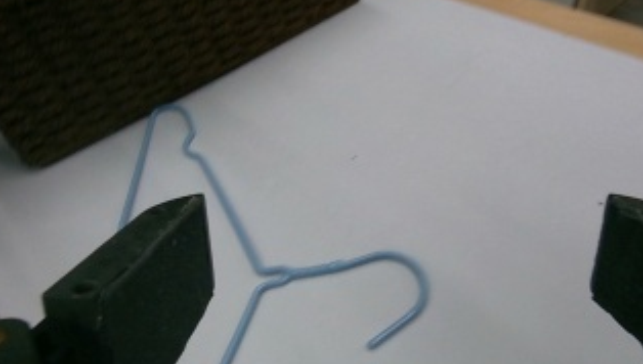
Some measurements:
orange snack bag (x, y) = No orange snack bag in view
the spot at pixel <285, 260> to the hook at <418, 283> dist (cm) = 8.4
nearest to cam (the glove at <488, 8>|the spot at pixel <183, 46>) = Not in the image
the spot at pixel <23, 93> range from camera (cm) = 34.9
